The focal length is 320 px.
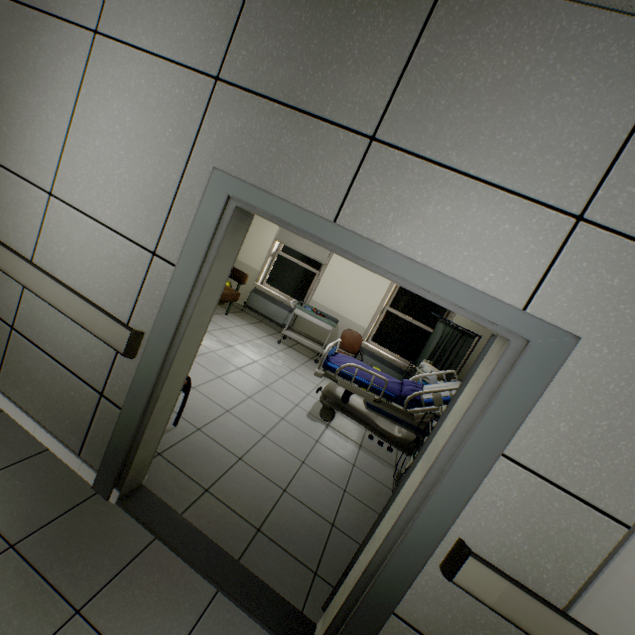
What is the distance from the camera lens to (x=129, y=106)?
1.85 metres

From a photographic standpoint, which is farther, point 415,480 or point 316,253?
point 316,253

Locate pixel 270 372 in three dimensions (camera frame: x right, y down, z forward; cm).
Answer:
(-74, 86, 497)

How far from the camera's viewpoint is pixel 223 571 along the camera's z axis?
6.47 feet

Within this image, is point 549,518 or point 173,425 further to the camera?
point 173,425

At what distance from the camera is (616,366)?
4.12 feet

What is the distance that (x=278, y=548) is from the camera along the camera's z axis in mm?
2314

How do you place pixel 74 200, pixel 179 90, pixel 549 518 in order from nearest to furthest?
pixel 549 518 < pixel 179 90 < pixel 74 200

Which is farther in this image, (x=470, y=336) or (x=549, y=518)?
(x=470, y=336)

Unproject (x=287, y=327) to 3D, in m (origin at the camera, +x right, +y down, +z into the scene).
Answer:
(-0.64, 0.22, 6.66)

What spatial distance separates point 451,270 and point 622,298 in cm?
63

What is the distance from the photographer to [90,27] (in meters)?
1.89

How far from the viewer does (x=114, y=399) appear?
6.69 ft

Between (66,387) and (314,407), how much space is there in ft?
9.95

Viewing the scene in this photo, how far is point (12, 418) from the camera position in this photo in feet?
7.57

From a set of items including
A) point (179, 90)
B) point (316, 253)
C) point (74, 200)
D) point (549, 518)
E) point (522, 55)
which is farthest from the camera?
point (316, 253)

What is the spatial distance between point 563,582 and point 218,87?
2.85 m

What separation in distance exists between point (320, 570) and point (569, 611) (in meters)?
1.54

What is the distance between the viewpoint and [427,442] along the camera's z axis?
176cm

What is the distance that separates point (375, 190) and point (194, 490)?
2.46 metres

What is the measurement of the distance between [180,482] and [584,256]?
286 cm

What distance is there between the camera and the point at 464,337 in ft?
18.9

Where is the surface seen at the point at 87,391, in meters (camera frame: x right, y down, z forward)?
(-1.52, 0.49, 2.10)
